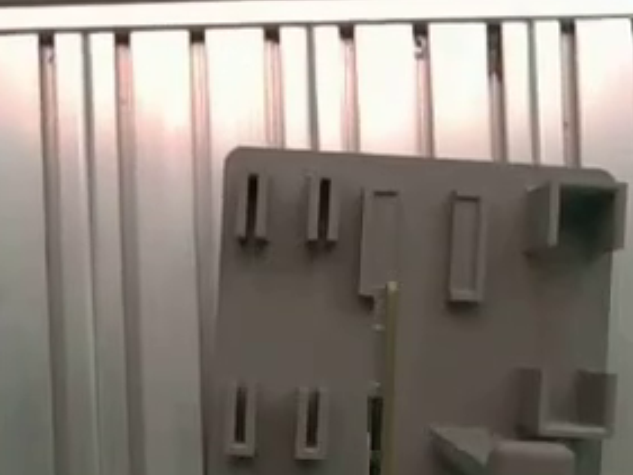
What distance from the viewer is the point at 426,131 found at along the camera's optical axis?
49.1cm

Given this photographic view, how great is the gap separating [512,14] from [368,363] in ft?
0.66

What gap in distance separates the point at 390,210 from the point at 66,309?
0.18 metres

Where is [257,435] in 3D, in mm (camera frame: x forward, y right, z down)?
(457, -30, 103)

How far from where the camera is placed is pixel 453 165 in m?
0.48

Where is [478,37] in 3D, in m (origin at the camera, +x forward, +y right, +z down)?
(0.494, 0.087, -0.106)

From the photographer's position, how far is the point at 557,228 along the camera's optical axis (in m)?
0.44

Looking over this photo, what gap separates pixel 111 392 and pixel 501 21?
0.944 feet

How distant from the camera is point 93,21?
0.49 meters

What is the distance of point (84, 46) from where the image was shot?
0.49 meters

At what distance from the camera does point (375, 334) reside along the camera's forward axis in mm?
466

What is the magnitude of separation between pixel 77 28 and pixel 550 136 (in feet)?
0.84

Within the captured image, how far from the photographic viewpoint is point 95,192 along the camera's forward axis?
0.48m

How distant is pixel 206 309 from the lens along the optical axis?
47.2 cm

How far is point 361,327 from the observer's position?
0.47 meters

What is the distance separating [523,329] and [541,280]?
28 millimetres

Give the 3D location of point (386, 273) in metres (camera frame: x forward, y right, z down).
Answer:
(0.460, 0.036, 0.019)

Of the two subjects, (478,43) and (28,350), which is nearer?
(28,350)

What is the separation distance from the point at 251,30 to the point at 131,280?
147 millimetres

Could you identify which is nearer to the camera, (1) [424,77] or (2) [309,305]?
(2) [309,305]
